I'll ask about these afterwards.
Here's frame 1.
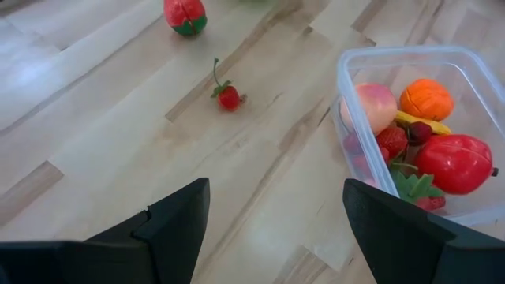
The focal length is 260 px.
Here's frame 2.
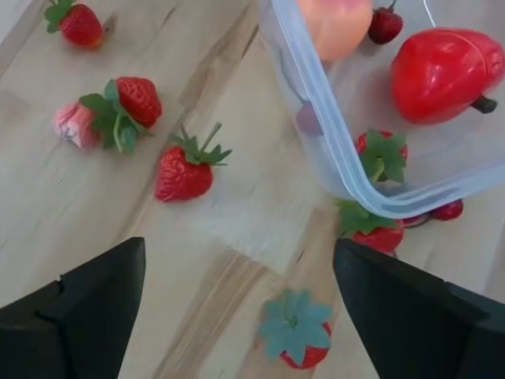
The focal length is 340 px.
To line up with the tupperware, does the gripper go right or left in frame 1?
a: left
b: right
b
